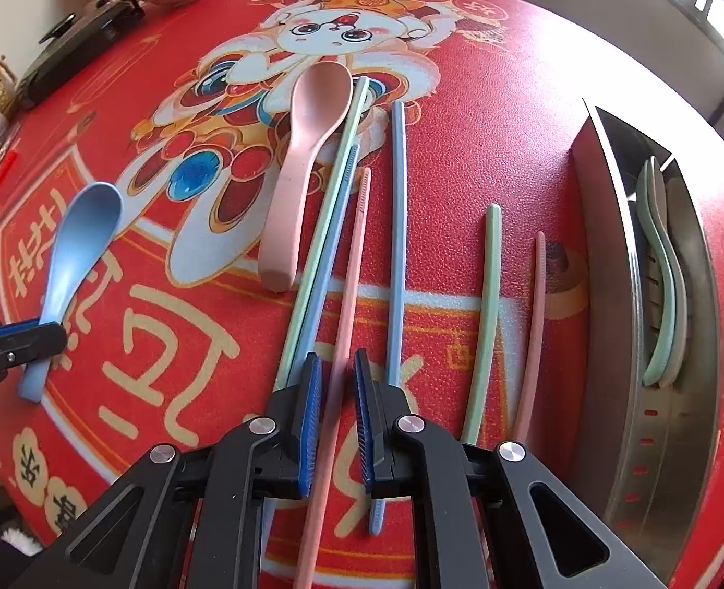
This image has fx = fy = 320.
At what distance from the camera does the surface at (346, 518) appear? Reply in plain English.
Around 10.7 centimeters.
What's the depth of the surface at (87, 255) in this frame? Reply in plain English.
Approximately 13.8 centimeters.
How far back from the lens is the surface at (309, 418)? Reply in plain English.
Roughly 8.5 centimeters from the viewpoint.
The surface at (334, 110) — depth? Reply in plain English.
Somewhere near 16.0 centimeters.
